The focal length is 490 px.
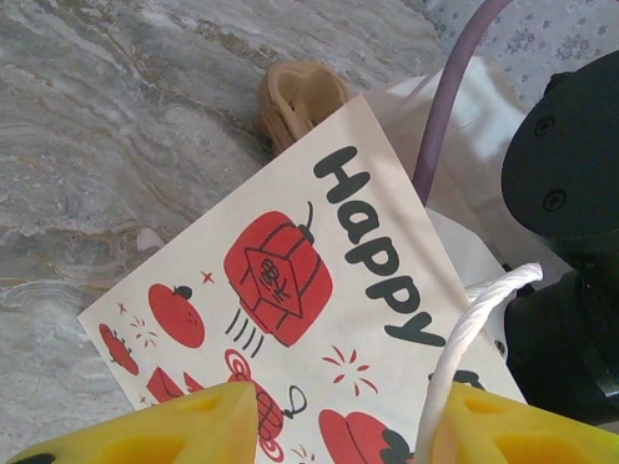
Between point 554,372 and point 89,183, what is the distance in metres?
0.322

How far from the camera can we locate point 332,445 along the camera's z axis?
202mm

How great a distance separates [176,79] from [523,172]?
0.380 meters

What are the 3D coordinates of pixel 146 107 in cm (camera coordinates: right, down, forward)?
(-13.6, -10.4, 41.3)

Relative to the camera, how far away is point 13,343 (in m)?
0.298

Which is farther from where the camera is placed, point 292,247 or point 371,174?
point 292,247

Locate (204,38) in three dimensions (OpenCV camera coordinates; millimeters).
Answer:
(-103, -191, 482)

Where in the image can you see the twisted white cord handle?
(459,336)

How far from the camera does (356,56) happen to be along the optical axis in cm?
64.1

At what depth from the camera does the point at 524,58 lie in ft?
2.599

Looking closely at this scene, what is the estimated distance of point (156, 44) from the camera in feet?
1.454

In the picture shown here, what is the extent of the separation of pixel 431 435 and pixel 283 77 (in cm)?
40.1

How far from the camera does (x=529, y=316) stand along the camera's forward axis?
0.188m

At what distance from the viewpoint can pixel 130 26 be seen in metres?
0.432

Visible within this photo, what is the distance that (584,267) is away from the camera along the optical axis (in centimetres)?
12.5

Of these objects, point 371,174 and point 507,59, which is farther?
point 507,59

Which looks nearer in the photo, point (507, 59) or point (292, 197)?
point (292, 197)

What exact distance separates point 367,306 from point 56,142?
0.287 m
